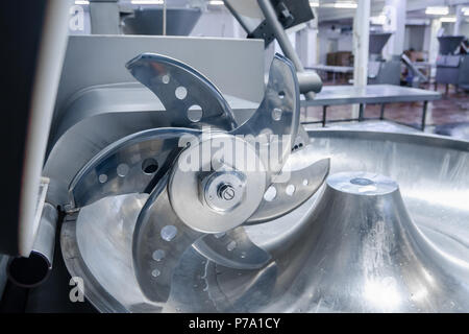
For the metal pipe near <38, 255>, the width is 9 centimeters.
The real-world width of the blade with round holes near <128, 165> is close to 13 centimeters.
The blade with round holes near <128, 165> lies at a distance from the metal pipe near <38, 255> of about 28 centimeters.
